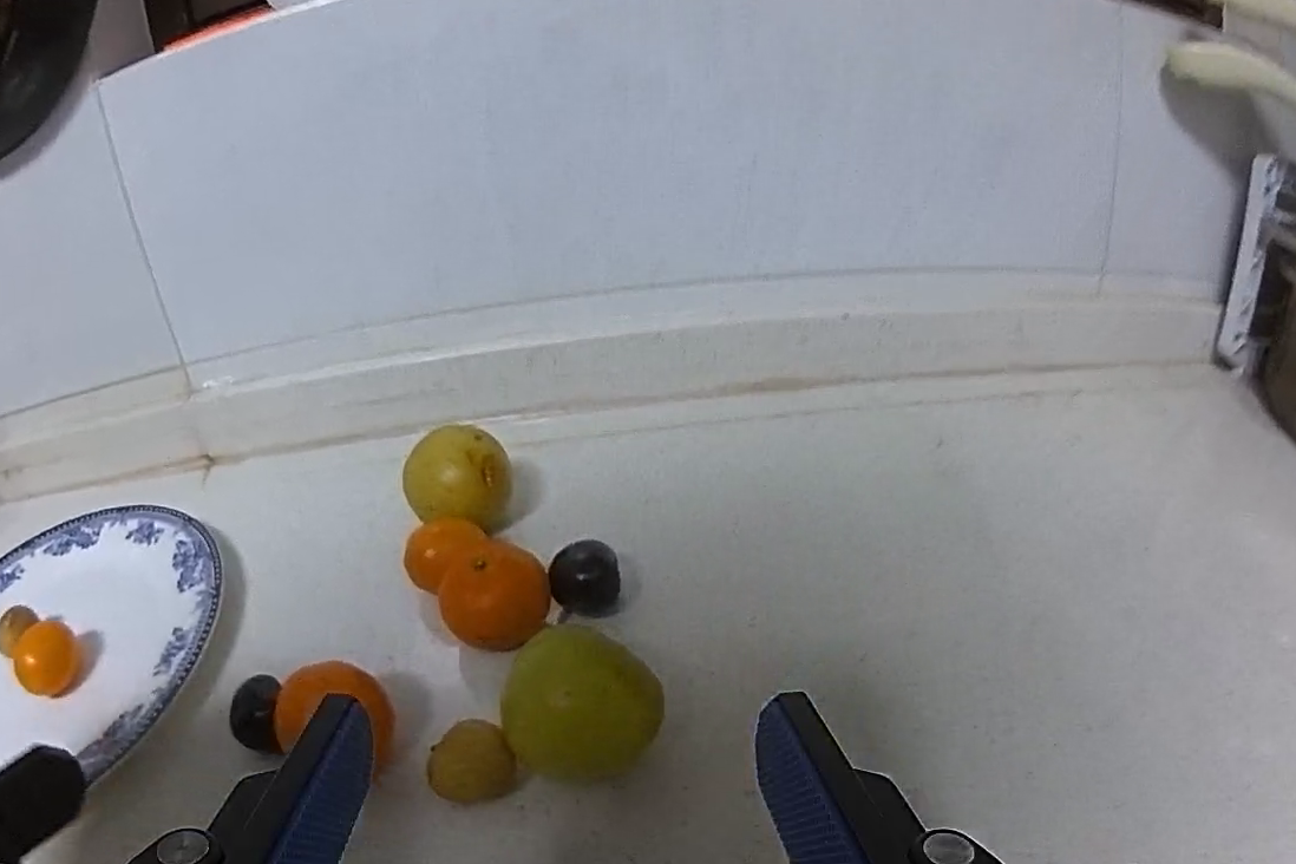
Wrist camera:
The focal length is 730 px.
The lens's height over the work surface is 20 cm.
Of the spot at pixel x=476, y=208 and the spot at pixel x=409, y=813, the spot at pixel x=476, y=208 is higher.
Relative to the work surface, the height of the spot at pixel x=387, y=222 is 12 cm.
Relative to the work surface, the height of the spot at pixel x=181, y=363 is 6 cm.
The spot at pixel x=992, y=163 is 13 cm above the work surface.
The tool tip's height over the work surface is 9 cm.
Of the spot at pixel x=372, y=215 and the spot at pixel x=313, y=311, the spot at pixel x=313, y=311 is lower.
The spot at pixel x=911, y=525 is 0 cm above the work surface.
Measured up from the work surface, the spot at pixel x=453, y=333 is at 5 cm.
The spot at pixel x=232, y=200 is 15 cm above the work surface.
